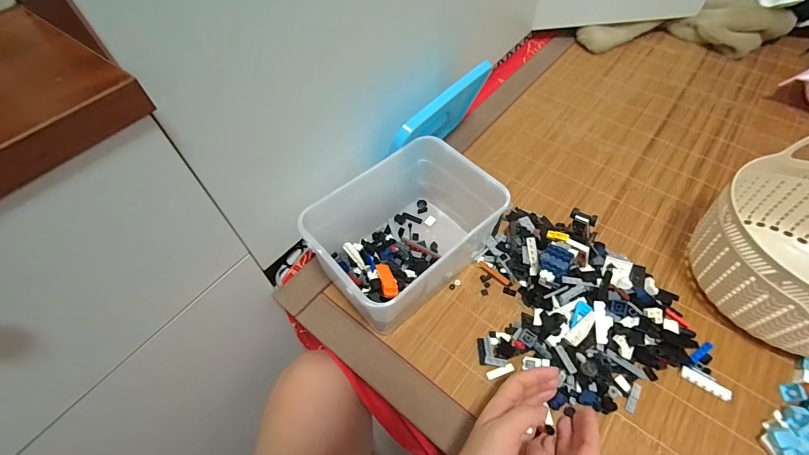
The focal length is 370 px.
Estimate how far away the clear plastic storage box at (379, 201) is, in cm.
46.8
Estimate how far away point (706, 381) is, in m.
0.40
